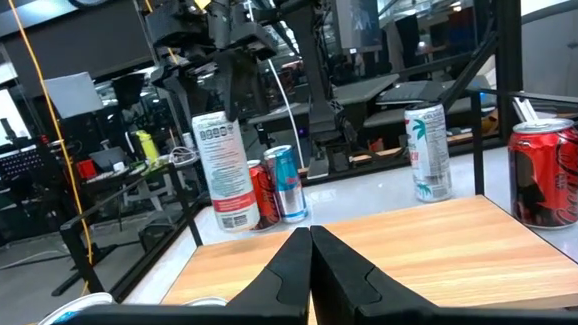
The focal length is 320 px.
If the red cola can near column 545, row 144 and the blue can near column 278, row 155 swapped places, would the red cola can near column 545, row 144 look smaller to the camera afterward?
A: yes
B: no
A
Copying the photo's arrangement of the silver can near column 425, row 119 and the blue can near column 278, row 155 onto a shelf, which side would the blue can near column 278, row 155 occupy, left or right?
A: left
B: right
A
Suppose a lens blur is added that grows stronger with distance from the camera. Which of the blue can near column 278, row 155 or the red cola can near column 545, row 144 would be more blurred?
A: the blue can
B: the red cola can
A
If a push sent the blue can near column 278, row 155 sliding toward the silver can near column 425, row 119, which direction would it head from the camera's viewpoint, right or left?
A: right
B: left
A
